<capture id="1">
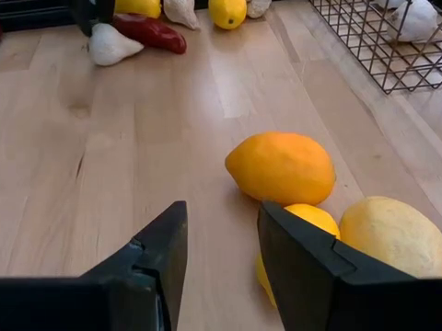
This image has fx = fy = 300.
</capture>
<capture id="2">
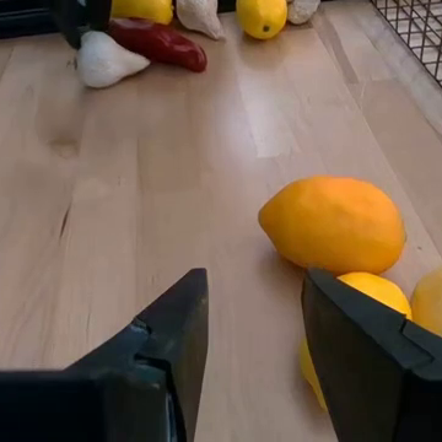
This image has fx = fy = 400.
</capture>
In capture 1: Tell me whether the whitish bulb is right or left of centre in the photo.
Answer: left
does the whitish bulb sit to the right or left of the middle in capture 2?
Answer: left
